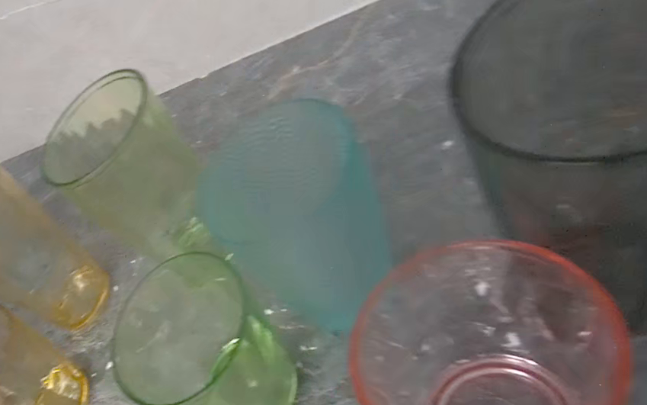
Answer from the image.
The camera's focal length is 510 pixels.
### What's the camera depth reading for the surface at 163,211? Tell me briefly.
31.1 cm or so.

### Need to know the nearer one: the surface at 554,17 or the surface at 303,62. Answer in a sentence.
The surface at 554,17 is nearer the lens.

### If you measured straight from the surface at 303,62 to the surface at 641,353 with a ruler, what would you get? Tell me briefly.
Somewhere around 31.3 cm.

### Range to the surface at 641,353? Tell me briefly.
26.9 cm, roughly.

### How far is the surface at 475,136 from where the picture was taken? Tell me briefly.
About 18.7 cm.

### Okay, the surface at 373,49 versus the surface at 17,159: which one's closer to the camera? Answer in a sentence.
That would be the surface at 373,49.

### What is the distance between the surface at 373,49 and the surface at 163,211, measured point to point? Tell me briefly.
approx 22.3 cm

